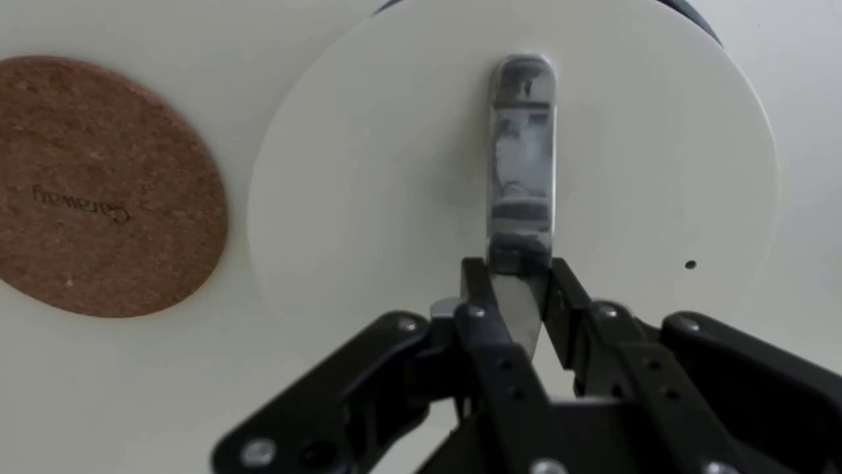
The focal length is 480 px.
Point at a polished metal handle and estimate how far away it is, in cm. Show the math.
Pixel: (521, 163)
Opposite edges: (488, 204), (554, 205)
Apparent size = sqrt((554 - 488)^2 + (205 - 204)^2) = 66 px
Physical size: about 2.2 cm
Depth = focal length * physical size / apparent size = 480 * 2.2 / 66 = 16.0 cm
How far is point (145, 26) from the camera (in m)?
0.286
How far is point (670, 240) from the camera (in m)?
0.195
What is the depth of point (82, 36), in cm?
28.2
